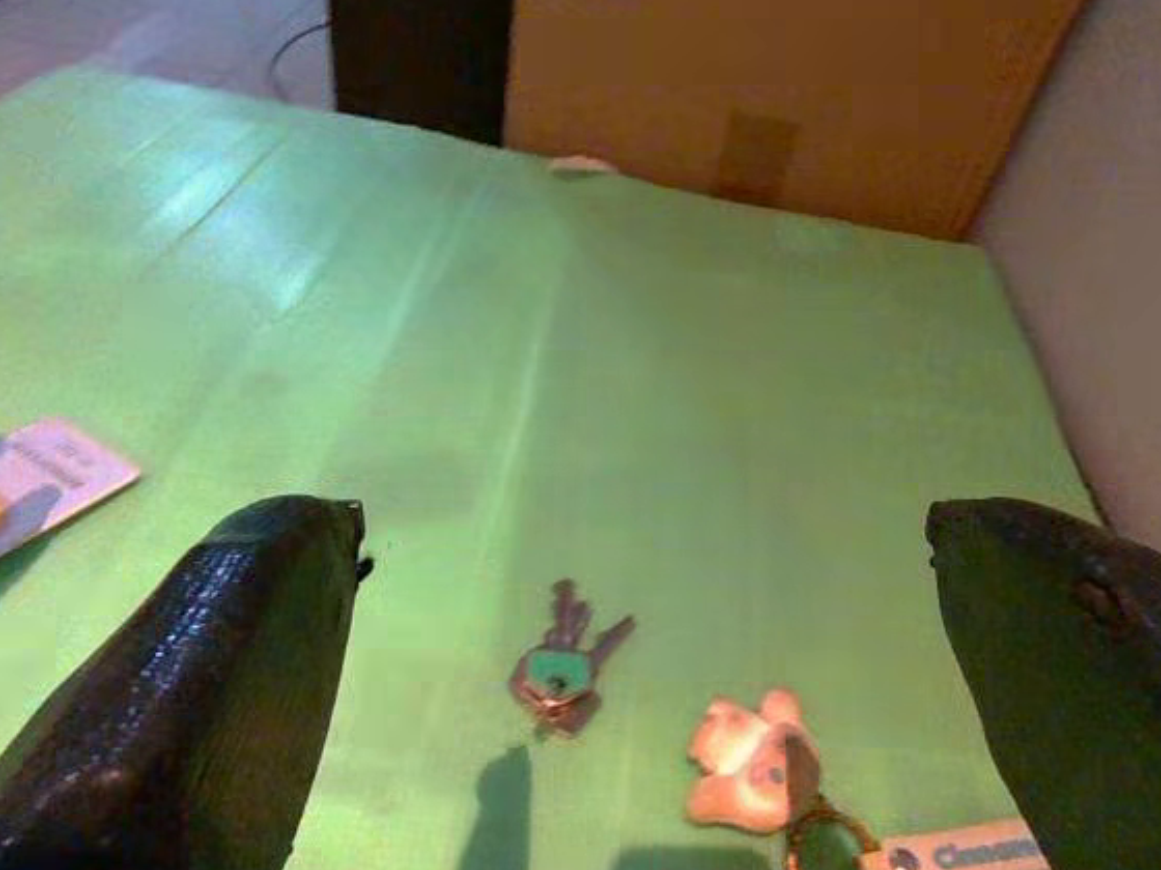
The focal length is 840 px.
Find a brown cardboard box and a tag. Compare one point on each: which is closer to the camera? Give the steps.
Brown cardboard box: pixel (846, 85), depth ≈ 49.6 cm
Tag: pixel (27, 481), depth ≈ 27.9 cm
Comparison: 27.9 < 49.6
Closer: tag
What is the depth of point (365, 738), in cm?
23.8
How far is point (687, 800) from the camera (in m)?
0.237
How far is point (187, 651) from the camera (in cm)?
6.3
